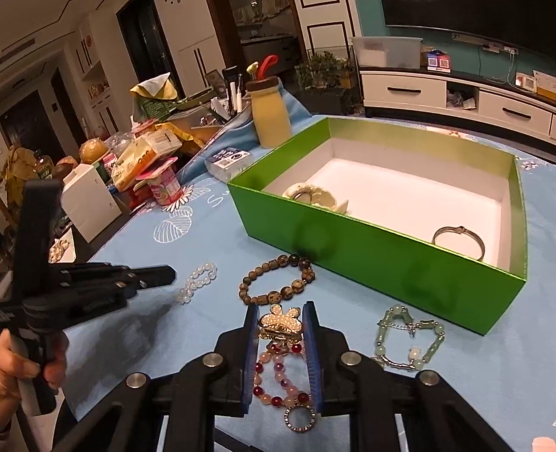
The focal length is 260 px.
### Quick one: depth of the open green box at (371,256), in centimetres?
18.9 cm from the camera.

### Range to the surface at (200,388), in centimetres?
It's 6.3 cm away.

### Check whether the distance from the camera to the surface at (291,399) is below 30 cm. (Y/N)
Y

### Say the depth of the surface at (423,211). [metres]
Around 0.269 m.

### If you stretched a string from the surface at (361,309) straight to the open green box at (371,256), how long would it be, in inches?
Just about 1.9 in.

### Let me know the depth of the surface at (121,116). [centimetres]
308.4 cm from the camera.

